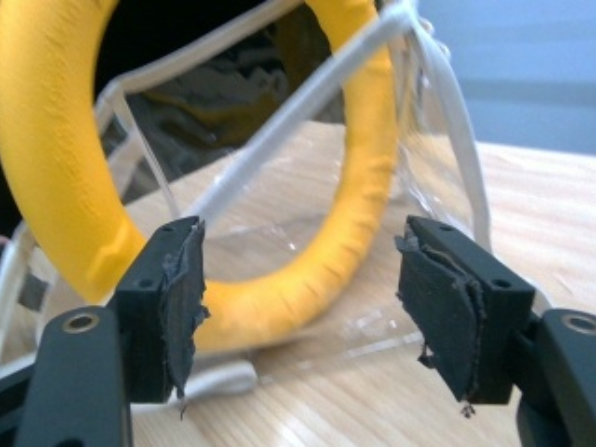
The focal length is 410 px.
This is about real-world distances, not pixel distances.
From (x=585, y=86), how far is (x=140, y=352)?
5.532 ft

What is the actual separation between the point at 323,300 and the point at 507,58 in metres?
1.539

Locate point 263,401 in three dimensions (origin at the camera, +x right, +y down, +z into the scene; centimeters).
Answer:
(-2.1, 10.8, 24.5)

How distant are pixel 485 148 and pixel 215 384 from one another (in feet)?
1.328

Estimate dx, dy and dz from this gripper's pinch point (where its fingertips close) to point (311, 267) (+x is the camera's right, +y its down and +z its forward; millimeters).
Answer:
(9, 23, 161)

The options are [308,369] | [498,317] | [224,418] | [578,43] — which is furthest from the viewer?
[578,43]

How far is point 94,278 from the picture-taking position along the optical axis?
17.8 centimetres

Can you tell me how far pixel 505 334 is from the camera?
0.075 meters

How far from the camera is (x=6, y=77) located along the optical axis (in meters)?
0.149

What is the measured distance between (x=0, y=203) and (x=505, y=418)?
3.802 feet

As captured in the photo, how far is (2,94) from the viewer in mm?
151

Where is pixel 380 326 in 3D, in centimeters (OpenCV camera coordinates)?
(5.6, 7.0, 27.9)

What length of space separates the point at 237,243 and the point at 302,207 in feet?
0.276

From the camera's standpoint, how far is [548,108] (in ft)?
4.828

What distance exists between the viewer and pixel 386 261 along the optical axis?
33.8 cm

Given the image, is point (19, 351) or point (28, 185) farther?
point (19, 351)

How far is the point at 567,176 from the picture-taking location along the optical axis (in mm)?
401

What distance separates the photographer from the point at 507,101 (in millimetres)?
1537

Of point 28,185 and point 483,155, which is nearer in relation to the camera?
point 28,185

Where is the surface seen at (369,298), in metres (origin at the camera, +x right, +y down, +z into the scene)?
(0.052, 0.056, 0.304)

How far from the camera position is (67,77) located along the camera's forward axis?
6.23 inches

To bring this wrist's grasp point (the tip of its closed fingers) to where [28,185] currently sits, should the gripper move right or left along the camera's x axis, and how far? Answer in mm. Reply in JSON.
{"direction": "left", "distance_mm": 113}

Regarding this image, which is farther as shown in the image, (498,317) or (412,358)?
(412,358)

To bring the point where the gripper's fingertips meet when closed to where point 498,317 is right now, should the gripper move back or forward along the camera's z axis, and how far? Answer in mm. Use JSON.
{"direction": "back", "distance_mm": 38}

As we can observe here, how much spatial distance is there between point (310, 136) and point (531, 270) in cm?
39.1

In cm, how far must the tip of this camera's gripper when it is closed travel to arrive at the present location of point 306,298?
15.5

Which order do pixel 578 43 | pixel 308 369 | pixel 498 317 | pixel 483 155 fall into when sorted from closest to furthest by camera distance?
pixel 498 317 < pixel 308 369 < pixel 483 155 < pixel 578 43
